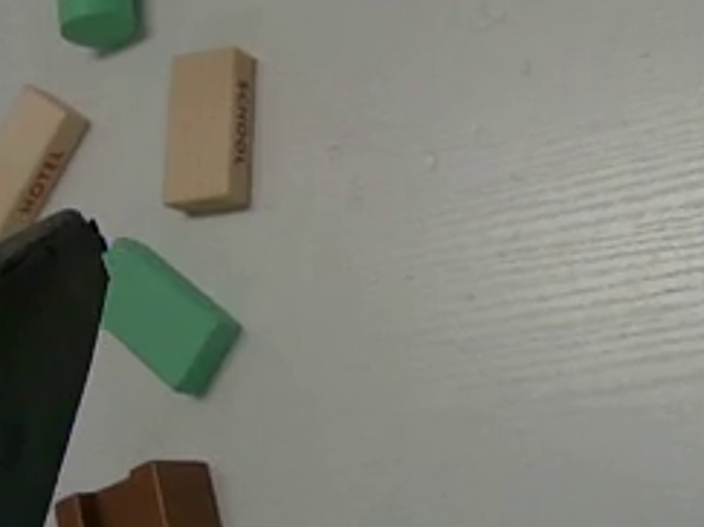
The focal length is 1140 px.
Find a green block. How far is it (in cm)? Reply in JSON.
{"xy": [169, 314], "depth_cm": 40.6}
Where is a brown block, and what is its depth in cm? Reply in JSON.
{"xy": [137, 522], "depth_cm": 37.4}
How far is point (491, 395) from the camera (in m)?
0.364
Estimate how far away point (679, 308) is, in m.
0.347
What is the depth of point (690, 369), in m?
0.340
